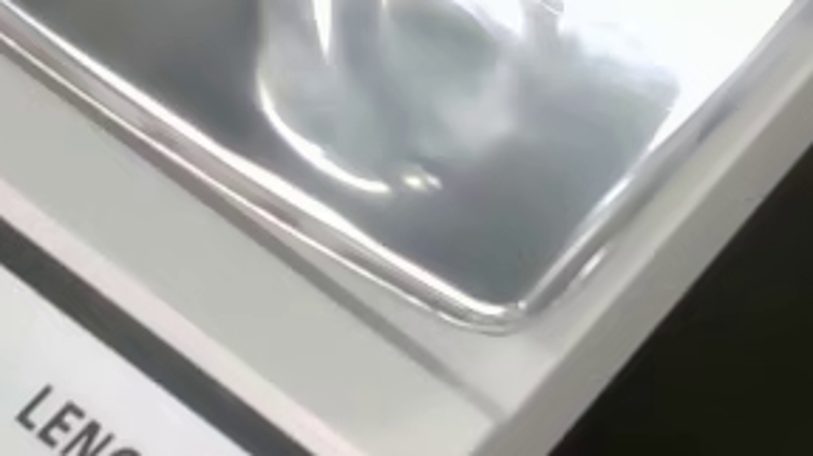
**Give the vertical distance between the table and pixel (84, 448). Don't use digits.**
two inches

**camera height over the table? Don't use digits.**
thirteen inches

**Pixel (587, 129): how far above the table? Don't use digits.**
three inches

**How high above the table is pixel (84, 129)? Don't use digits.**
three inches

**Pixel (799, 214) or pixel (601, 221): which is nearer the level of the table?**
pixel (799, 214)

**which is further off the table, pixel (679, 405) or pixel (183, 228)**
pixel (183, 228)

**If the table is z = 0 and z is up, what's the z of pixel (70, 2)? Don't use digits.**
three inches

